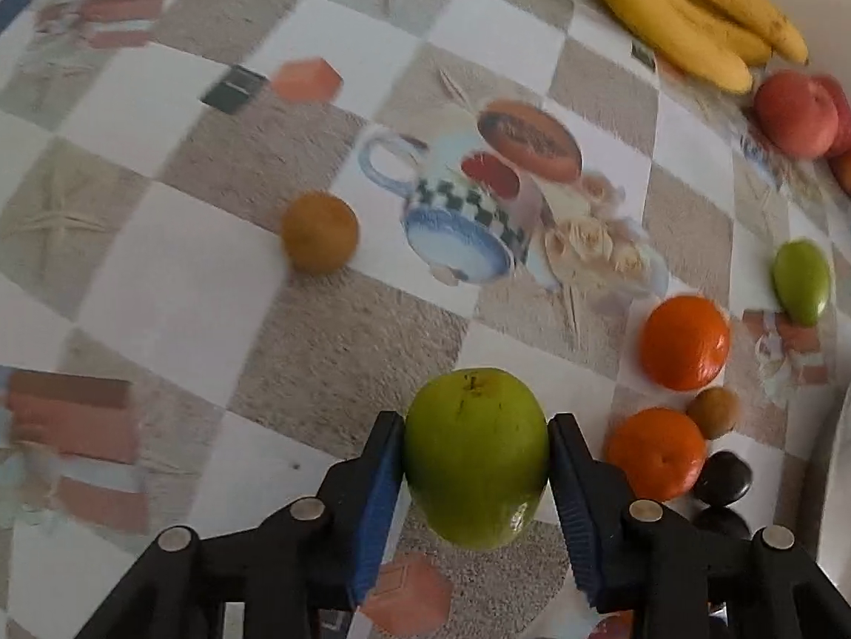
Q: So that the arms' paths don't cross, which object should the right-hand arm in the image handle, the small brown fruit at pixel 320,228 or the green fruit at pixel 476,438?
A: the green fruit
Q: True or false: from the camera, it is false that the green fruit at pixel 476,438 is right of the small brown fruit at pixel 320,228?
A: false
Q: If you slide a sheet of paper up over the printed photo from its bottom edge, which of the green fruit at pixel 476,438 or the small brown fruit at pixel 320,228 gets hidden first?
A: the green fruit
